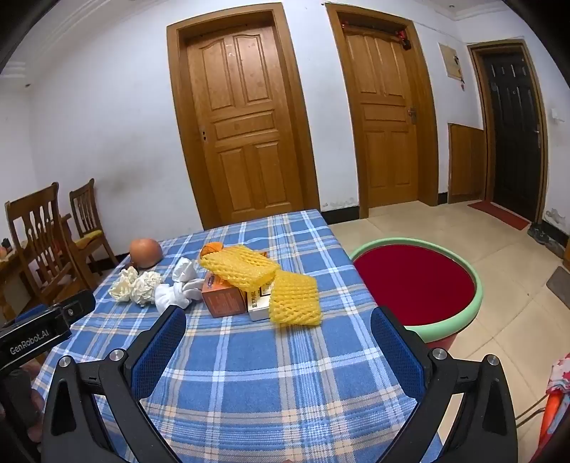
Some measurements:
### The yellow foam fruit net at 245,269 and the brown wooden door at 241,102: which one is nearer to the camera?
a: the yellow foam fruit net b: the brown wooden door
a

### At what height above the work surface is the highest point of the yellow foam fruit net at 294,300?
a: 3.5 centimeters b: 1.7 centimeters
a

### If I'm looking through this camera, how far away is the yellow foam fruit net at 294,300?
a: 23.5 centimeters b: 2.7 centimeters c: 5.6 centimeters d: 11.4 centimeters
a

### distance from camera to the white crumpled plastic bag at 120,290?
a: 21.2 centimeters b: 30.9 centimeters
b

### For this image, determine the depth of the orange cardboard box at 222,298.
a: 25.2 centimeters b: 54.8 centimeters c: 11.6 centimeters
a

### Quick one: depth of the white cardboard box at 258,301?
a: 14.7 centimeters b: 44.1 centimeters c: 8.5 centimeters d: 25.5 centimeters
d

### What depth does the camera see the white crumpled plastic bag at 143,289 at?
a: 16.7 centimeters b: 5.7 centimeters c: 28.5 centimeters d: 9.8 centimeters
c

